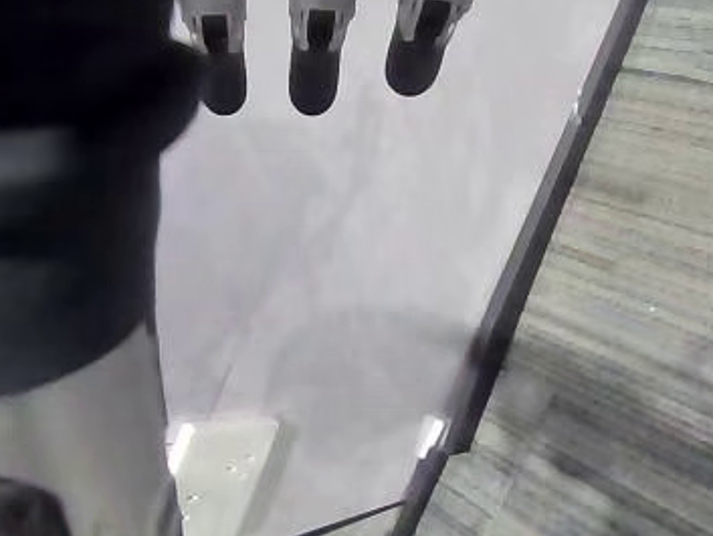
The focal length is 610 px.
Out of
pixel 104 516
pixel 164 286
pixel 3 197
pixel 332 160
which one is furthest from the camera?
pixel 332 160

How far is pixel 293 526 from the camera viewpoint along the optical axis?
1.582 ft

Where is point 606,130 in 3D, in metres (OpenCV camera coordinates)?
(0.248, -0.139, 0.647)

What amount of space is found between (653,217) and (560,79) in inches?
6.41

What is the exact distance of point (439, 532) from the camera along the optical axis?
2.212ft

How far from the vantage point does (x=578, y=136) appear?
0.63 m

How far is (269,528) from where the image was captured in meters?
0.45

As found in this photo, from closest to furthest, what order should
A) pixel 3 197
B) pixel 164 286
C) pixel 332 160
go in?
pixel 3 197 → pixel 164 286 → pixel 332 160

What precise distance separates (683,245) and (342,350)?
1.167 ft

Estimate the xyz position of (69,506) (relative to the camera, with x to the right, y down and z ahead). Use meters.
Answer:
(-0.030, 0.025, 0.062)

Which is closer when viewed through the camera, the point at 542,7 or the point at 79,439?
the point at 79,439

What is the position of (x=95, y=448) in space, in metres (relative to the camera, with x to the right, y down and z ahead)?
(-0.027, 0.019, 0.061)

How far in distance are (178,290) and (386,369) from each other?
25.3 centimetres

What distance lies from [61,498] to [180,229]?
8.90 inches

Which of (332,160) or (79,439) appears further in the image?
(332,160)

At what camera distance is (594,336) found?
628mm

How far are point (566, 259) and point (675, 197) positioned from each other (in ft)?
0.36

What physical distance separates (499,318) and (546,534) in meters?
0.21

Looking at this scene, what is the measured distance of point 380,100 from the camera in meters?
0.36

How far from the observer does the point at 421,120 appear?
406mm

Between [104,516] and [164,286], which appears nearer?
[104,516]

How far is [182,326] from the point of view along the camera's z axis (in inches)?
11.92

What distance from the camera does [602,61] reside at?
61.4 centimetres
